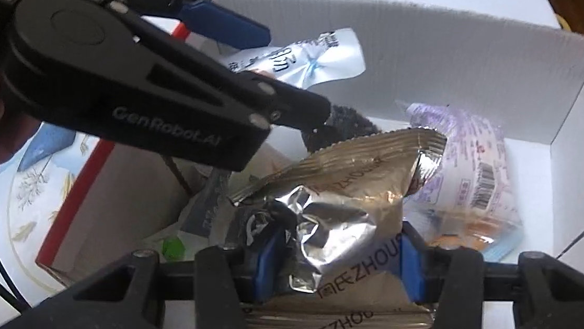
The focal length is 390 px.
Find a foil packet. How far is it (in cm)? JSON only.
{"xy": [339, 200], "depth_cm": 12.5}
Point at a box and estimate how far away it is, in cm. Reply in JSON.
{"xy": [545, 84], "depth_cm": 24.1}
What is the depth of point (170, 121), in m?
0.098
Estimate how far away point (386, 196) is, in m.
0.132
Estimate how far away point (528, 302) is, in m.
0.069
